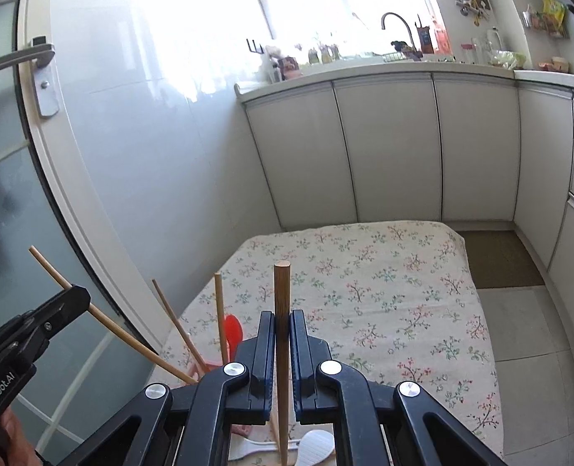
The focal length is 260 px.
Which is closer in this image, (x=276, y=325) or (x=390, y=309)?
(x=276, y=325)

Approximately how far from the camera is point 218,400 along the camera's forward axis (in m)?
0.060

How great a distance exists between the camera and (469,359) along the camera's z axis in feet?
0.936

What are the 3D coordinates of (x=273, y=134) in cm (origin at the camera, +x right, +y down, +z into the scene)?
(-5.9, -44.3, 108.7)

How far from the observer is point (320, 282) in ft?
1.798

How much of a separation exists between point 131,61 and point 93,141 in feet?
0.928

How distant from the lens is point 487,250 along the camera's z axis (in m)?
0.882

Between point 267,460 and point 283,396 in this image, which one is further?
point 267,460

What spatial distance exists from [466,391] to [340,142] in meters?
0.977

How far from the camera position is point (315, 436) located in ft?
0.850

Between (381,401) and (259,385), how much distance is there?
0.128 feet

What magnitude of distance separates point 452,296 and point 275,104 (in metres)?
0.975

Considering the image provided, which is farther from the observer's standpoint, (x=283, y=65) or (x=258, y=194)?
(x=283, y=65)

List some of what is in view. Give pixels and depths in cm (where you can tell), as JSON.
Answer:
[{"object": "handle", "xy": [36, 69]}, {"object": "floral tablecloth", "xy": [373, 288], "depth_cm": 49.0}, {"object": "red spoon", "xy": [233, 332], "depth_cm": 28.4}]

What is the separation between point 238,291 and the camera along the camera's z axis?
58.5cm

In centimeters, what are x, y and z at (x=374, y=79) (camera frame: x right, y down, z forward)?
(34.0, -60.4, 82.0)

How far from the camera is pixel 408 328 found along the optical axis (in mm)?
382

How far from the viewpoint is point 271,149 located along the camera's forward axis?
1.131m
